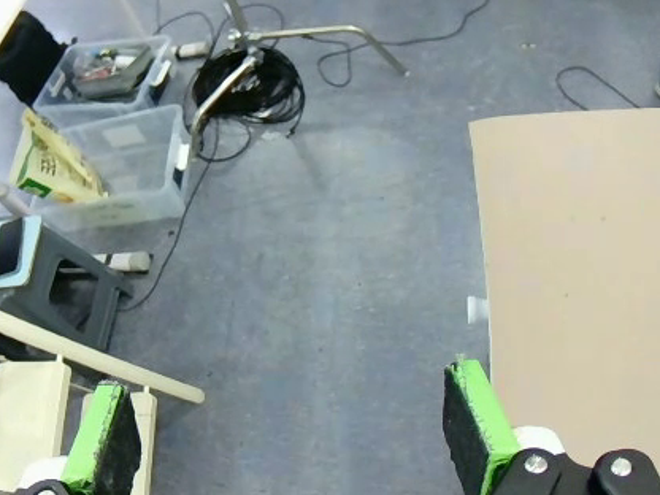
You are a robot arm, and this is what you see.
The depth at the point at (508, 64) is 1.82 m.
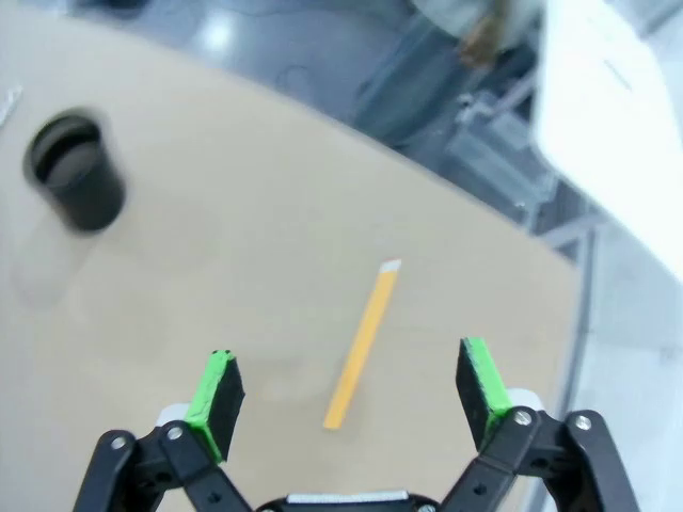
The depth at the orange pen located at (363, 344) is 0.38 m.
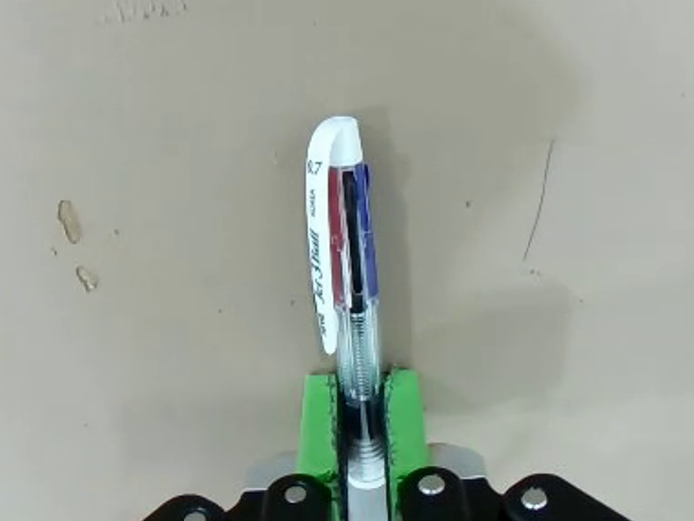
The depth at the point at (614, 197) is 0.14 m.
